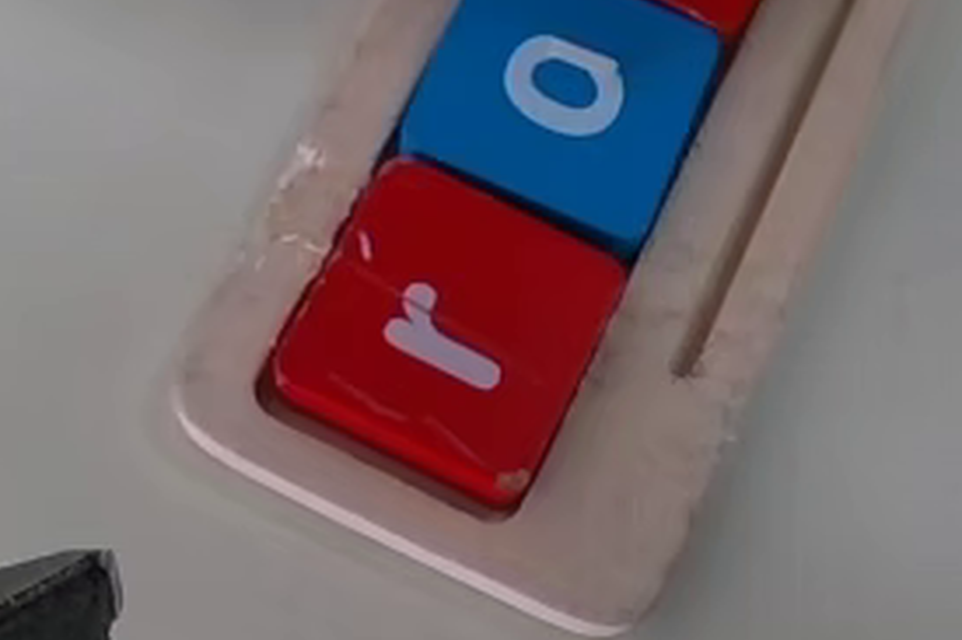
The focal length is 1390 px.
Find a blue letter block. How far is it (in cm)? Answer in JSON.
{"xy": [561, 92], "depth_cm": 15.9}
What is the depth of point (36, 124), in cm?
16.0
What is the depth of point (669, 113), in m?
0.160
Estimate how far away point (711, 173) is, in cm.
16.5
